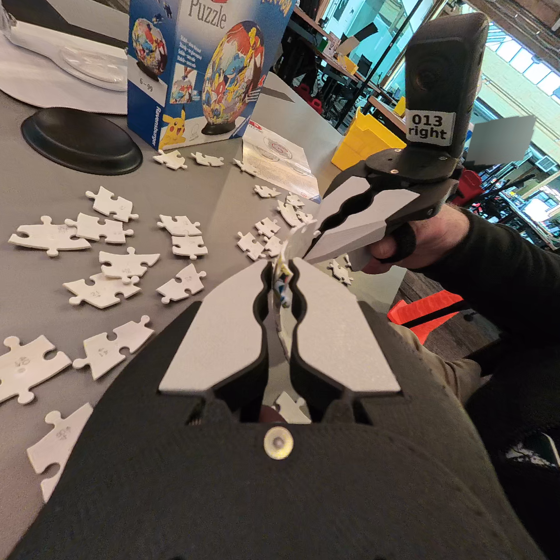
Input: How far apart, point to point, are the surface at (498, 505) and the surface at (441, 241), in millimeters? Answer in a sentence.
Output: The distance of the surface at (498, 505) from the surface at (441, 241) is about 245 millimeters.
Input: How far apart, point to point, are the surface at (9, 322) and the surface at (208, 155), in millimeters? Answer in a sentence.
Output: The distance of the surface at (9, 322) from the surface at (208, 155) is about 284 millimeters.
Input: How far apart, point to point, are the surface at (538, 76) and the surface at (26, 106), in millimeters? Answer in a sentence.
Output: The distance of the surface at (538, 76) from the surface at (26, 106) is about 7749 millimeters.
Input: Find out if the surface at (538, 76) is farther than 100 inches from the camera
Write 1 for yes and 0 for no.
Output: 1
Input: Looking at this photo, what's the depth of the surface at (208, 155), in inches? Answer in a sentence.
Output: The surface at (208, 155) appears at a camera distance of 13.0 inches.
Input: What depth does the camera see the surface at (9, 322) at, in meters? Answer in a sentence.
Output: The surface at (9, 322) appears at a camera distance of 0.131 meters.
